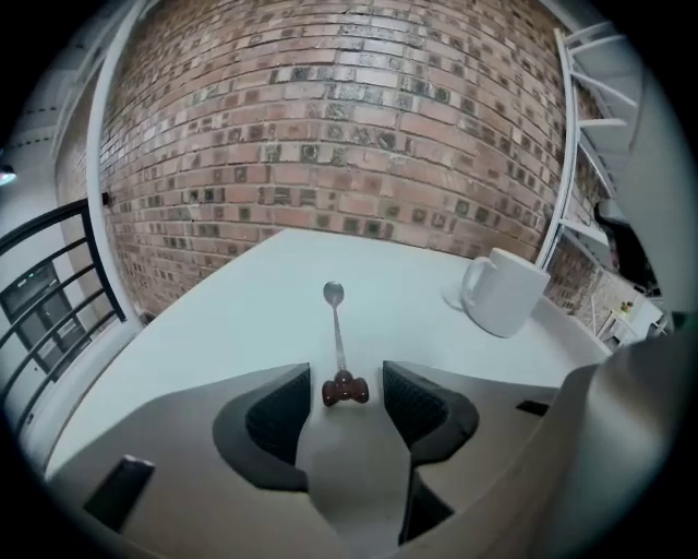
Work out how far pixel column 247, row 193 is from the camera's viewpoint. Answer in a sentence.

The z-distance from the camera to pixel column 247, row 193 is 0.421 meters.

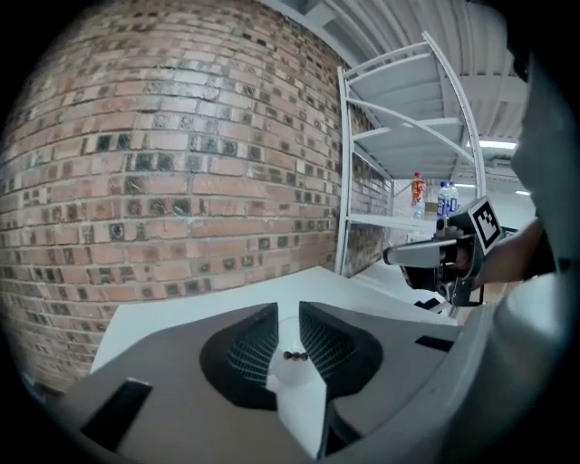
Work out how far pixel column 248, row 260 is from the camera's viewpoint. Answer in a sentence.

The z-distance from the camera to pixel column 248, row 260 is 0.461 meters.

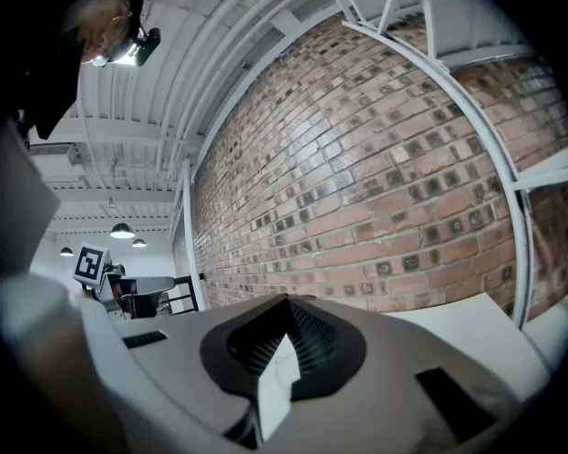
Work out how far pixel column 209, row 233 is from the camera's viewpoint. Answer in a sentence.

The z-distance from the camera to pixel column 209, row 233 is 1.342 meters.

